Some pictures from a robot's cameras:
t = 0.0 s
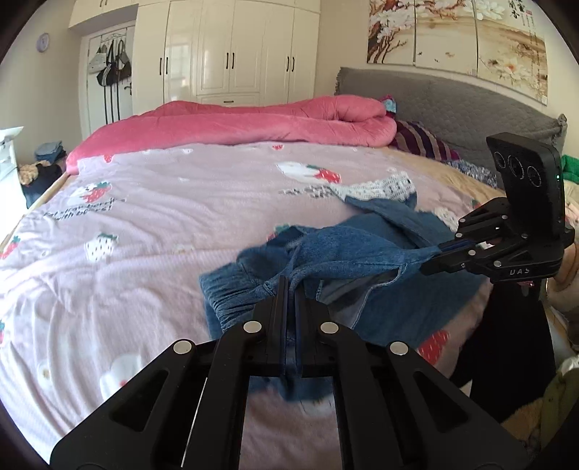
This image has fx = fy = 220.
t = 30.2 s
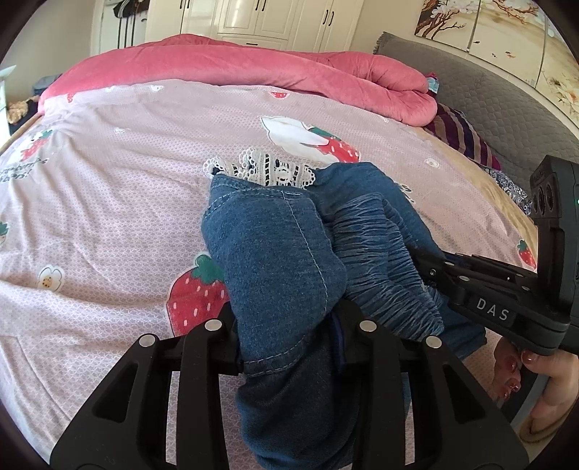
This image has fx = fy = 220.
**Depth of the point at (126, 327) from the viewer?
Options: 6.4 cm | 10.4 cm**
10.4 cm

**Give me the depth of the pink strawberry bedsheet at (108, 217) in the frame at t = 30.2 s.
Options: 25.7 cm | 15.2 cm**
15.2 cm

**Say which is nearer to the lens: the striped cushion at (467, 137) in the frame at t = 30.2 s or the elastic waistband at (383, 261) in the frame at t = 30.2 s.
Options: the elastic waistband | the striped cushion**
the elastic waistband

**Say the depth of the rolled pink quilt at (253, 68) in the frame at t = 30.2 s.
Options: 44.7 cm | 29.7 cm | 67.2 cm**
44.7 cm

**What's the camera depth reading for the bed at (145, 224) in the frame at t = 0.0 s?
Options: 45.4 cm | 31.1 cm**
31.1 cm

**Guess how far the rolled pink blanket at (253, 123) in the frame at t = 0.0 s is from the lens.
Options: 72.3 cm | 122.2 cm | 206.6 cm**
72.3 cm

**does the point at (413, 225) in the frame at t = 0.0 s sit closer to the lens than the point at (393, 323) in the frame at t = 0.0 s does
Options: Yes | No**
No

